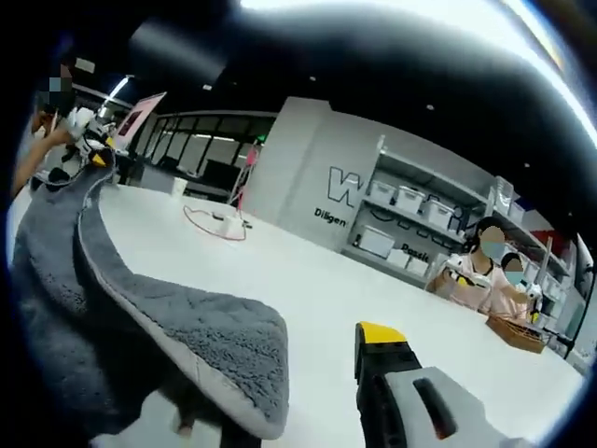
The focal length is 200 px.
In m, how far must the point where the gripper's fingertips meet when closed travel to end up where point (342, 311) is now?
0.23

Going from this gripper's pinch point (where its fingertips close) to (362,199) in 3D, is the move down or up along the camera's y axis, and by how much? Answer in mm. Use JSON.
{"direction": "up", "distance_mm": 403}

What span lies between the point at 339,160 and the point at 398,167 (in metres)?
0.89

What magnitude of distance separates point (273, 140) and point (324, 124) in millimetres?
802

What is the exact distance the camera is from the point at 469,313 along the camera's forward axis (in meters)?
0.68

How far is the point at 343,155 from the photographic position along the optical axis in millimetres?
2630

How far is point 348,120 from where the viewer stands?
2.61 meters

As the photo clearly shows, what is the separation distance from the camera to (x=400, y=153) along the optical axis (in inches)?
95.22

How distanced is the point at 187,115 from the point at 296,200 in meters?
4.54

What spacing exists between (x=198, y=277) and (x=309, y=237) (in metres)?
2.53

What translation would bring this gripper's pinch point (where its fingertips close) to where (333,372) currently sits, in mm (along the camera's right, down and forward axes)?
(13, 90, 39)

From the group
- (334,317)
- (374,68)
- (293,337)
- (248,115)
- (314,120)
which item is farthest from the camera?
(248,115)

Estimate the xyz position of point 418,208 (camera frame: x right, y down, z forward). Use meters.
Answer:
(1.113, -0.250, 1.800)

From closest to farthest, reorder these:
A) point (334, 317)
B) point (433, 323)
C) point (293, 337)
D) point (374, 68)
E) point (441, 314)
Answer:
point (293, 337) < point (334, 317) < point (433, 323) < point (441, 314) < point (374, 68)

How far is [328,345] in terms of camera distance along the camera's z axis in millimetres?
216

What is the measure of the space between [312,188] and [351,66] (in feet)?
5.74

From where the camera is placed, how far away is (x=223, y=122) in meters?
3.77

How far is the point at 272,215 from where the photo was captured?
272.2 centimetres

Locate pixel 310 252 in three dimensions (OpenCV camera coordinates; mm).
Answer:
(2, 75, 757)

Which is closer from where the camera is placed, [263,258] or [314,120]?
[263,258]

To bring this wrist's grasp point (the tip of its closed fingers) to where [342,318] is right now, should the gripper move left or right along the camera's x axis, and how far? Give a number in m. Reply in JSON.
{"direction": "right", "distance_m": 0.044}

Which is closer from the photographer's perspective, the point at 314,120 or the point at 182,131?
the point at 314,120

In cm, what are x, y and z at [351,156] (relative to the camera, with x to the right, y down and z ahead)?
(58.6, -108.4, 260.7)

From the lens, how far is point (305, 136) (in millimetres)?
2613

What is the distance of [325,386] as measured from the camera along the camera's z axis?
142 millimetres

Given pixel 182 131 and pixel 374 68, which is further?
pixel 182 131

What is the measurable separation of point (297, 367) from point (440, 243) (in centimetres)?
276.1
